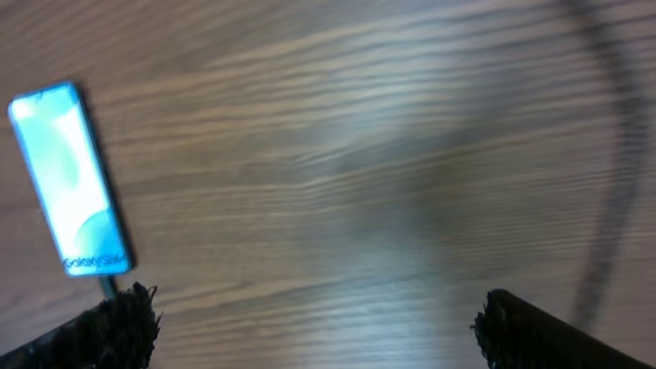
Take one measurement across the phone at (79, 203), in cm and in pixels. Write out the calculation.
Real size ≈ 15.6 cm
Edge pixels: (39, 90), (104, 273)
Apparent size = √((104 − 39)² + (273 − 90)²) = 194 px
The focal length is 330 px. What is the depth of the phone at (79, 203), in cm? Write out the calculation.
Depth = focal length × real size ÷ apparent size = 330 × 15.6 ÷ 194 = 26.5 cm
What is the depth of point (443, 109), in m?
0.197
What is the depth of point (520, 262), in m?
0.205
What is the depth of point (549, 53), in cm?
17.8
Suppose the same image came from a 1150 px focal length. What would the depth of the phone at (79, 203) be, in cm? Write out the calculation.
Depth = focal length × real size ÷ apparent size = 1150 × 15.6 ÷ 194 = 92.5 cm
